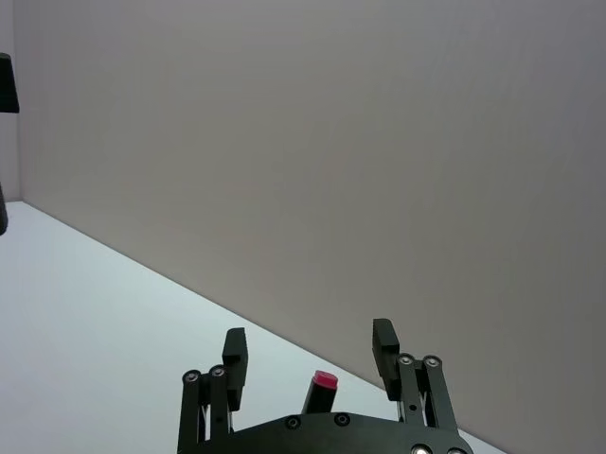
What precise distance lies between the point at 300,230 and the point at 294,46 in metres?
0.21

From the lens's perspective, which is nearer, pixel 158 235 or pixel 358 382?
pixel 358 382

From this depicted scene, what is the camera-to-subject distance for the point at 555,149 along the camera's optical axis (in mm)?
314

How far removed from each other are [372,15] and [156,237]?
431mm

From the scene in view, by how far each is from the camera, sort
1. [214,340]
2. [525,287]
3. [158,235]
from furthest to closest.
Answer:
[158,235] → [214,340] → [525,287]

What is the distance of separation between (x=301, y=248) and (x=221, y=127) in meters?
0.19

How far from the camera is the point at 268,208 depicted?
0.47 metres

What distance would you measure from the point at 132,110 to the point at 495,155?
0.49 m

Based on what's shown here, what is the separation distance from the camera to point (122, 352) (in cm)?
41.8

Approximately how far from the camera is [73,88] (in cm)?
61.0

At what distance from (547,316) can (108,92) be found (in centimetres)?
64.3

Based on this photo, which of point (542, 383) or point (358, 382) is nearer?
point (542, 383)

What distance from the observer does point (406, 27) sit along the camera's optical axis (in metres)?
0.35

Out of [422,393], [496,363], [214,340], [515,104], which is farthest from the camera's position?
[214,340]

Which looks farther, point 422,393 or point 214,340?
point 214,340

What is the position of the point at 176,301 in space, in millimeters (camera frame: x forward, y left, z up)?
(529, 176, -105)

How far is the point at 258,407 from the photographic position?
0.38 metres

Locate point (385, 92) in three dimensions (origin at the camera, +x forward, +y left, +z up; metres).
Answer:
(0.373, -0.086, 0.136)

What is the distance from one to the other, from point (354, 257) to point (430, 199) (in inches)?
4.21

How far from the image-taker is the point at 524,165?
0.33 m

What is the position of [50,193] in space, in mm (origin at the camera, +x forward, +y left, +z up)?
(707, 477, 65)

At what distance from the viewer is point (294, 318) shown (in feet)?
1.58

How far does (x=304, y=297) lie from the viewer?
1.539 feet
